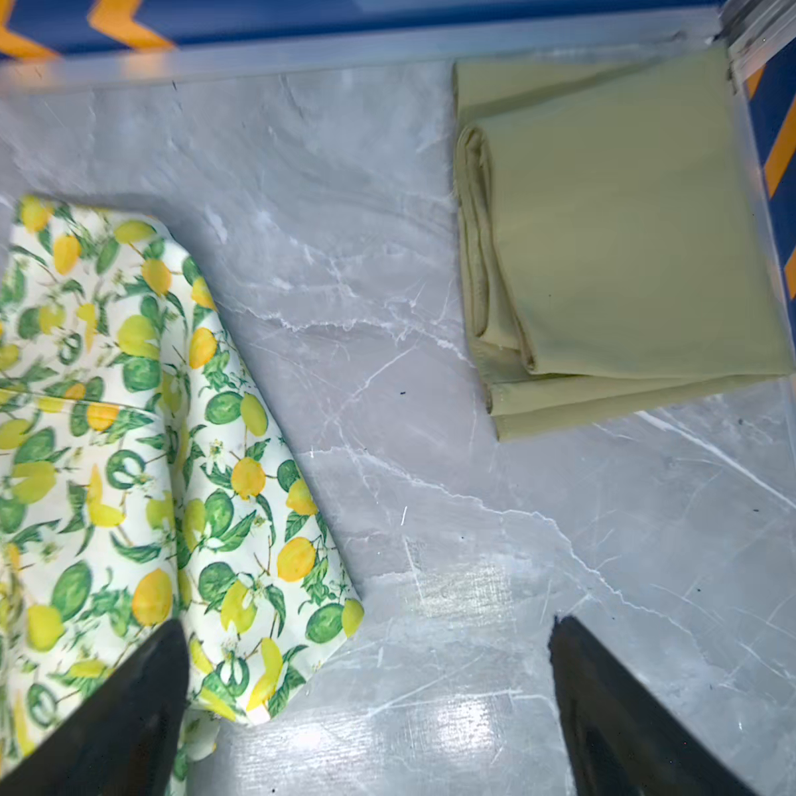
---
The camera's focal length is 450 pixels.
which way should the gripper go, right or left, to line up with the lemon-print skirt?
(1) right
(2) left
2
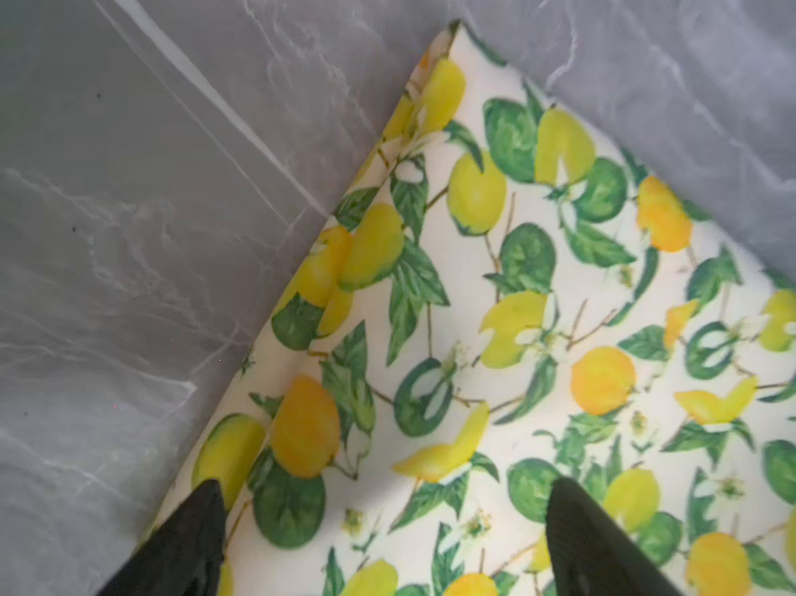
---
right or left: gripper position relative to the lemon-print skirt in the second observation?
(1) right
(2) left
2
